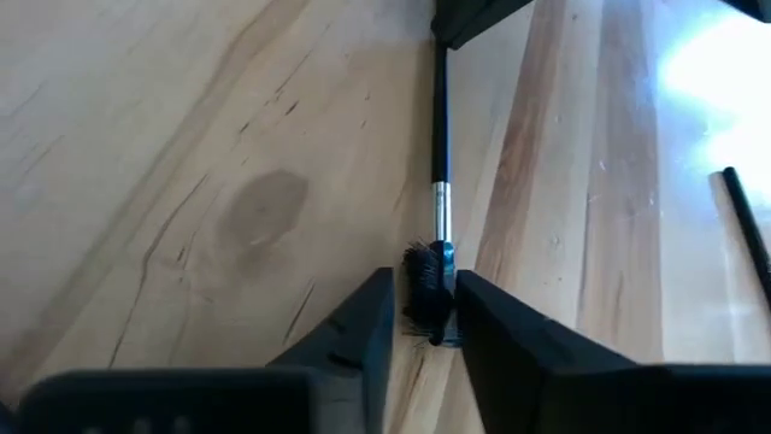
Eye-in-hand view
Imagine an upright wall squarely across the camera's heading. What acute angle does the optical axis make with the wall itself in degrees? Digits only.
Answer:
29
